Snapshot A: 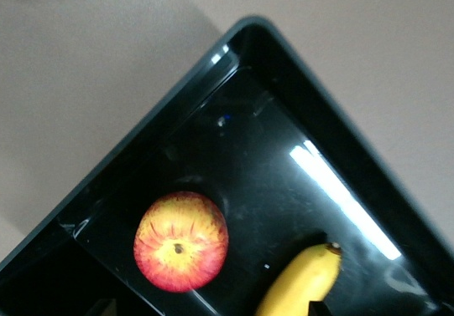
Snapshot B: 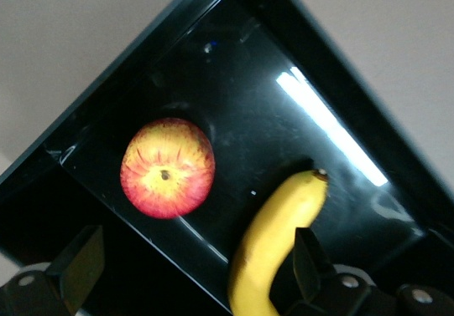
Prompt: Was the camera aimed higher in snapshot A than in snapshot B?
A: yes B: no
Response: A

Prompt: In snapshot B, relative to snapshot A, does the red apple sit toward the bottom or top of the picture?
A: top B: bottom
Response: A

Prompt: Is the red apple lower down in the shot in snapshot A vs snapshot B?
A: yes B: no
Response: A

